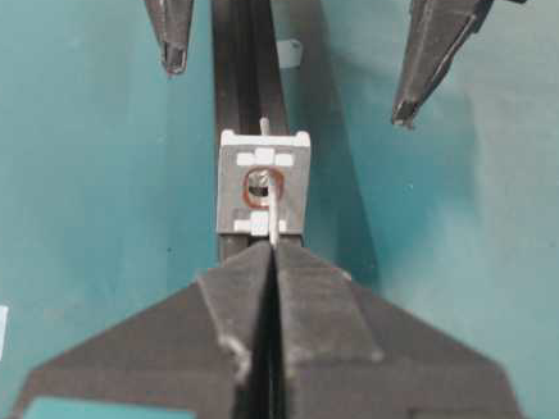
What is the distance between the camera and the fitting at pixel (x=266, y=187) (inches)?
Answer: I'd estimate 7.2 in.
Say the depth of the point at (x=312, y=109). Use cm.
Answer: I'd estimate 29.3 cm.
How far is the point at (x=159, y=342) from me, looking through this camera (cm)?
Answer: About 9.0 cm from the camera.
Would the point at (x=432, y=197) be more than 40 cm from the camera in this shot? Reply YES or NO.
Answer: NO
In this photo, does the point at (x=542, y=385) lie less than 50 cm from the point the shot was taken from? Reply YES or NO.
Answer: YES
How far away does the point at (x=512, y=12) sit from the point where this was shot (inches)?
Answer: Around 13.9 in.
